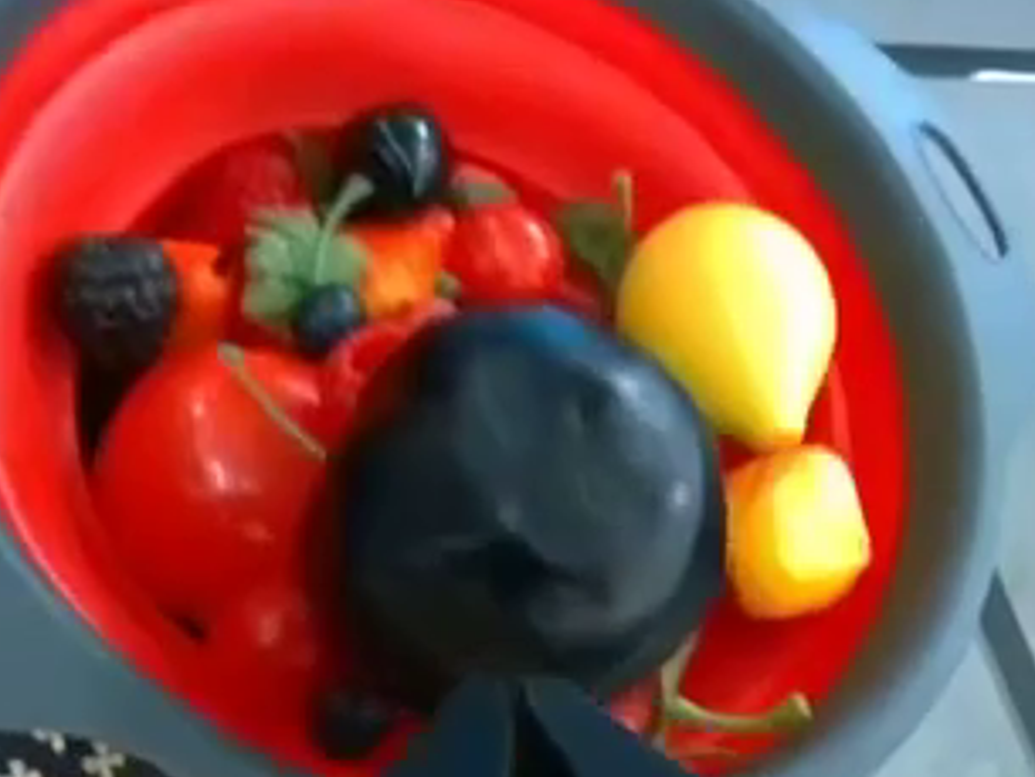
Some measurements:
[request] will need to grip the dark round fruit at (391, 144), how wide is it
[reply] 20 mm
